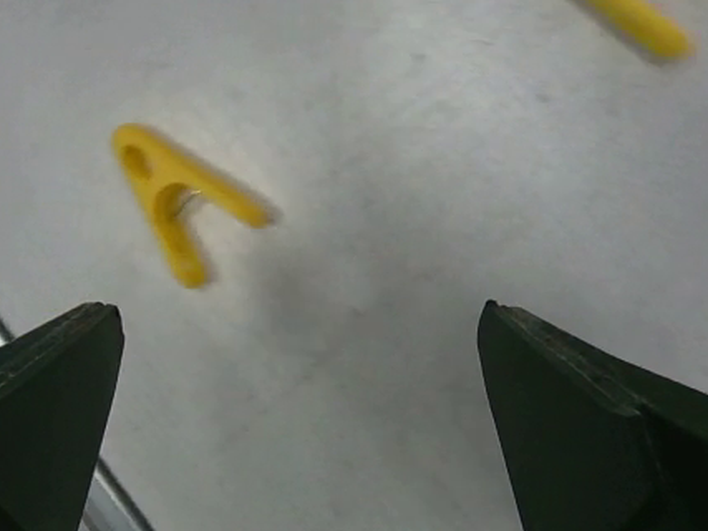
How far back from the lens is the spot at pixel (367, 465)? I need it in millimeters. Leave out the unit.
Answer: 220
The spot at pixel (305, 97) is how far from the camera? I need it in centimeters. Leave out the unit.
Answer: 20.7
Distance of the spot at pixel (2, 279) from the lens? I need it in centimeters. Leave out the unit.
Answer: 22.7
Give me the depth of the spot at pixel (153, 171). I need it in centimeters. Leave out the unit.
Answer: 20.5
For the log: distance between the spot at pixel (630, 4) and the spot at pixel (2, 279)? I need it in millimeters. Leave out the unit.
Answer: 223
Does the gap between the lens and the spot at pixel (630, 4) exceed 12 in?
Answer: no
